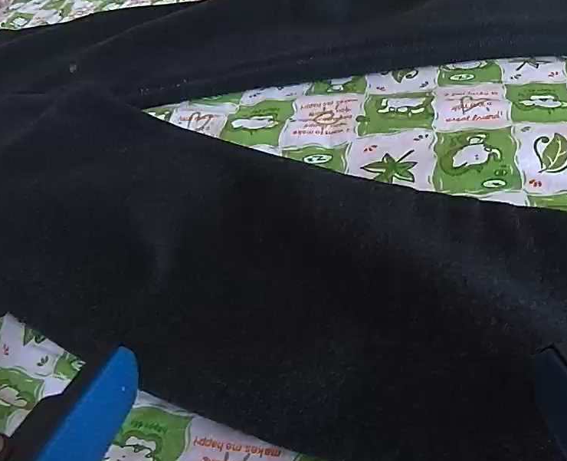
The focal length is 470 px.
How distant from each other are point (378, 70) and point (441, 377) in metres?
0.208

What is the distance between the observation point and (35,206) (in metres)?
0.244

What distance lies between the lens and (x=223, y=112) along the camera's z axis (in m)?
0.288

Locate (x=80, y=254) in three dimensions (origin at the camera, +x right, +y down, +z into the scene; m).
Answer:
(-0.102, 0.013, 0.220)

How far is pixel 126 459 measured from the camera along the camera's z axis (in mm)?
157

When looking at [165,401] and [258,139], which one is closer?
[165,401]

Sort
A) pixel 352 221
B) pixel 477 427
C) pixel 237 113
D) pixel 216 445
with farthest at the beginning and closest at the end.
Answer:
1. pixel 237 113
2. pixel 352 221
3. pixel 216 445
4. pixel 477 427

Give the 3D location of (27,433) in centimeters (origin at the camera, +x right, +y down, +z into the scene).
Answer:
(-4.9, 3.8, 7.3)

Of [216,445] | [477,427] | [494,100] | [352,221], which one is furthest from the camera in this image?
[494,100]

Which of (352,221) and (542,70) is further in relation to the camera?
(542,70)

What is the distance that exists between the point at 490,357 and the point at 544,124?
0.135m

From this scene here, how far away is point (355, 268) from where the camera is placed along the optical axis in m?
0.171

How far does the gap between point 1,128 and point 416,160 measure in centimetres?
30.1

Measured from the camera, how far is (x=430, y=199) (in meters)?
0.185

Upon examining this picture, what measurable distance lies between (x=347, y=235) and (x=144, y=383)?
0.100 metres

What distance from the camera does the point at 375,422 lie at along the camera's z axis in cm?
13.6

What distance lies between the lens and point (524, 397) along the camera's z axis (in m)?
0.119

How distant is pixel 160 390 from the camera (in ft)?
0.559

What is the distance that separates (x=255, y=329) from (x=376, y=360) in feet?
0.158

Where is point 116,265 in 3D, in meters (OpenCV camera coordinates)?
(-0.079, 0.017, 0.212)

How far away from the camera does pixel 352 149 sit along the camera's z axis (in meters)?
0.233

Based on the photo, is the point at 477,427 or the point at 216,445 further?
the point at 216,445

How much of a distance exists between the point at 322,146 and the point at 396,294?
0.355 feet
